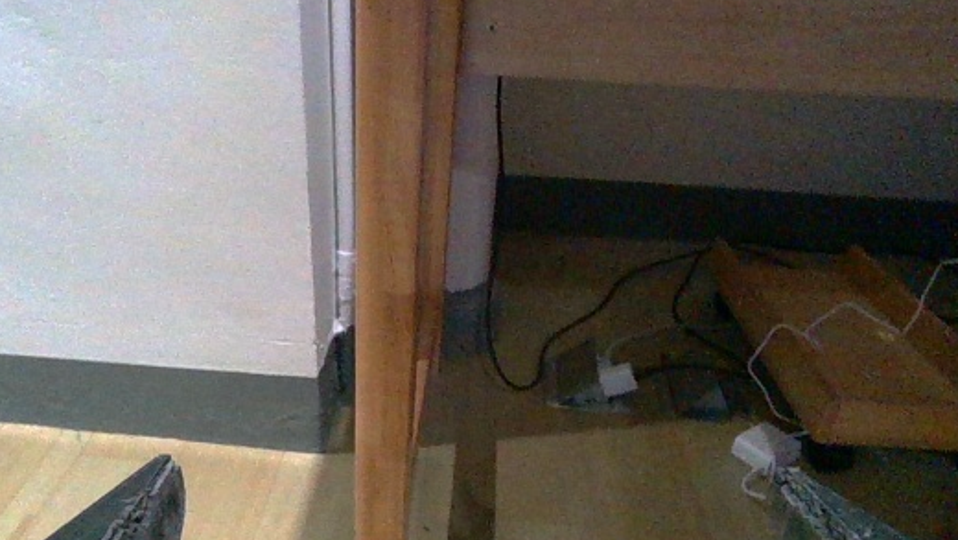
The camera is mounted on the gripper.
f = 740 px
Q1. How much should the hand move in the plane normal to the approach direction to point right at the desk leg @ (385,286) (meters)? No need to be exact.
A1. Left 0.02m / down 0.12m.

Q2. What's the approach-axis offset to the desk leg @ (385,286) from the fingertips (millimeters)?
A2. 315mm.

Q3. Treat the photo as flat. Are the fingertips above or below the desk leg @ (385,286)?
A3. Below.

